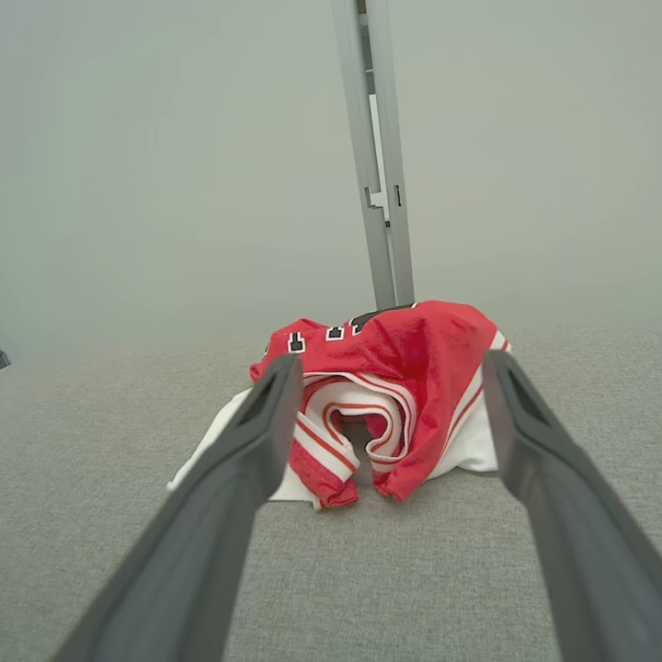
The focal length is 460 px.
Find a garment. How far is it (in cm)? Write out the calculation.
Location: (389, 364)
Endpoints: (373, 313), (400, 499)
Span in pixels = sqrt((400 - 373)**2 + (499 - 313)**2) = 188 px
Actual span ~ 12.5 cm
Distance from the camera = focal length * actual span / span in pixels = 460 * 12.5 / 188 = 30.6 cm
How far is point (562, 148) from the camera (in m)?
0.707
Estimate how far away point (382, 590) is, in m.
0.240
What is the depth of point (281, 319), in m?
0.934
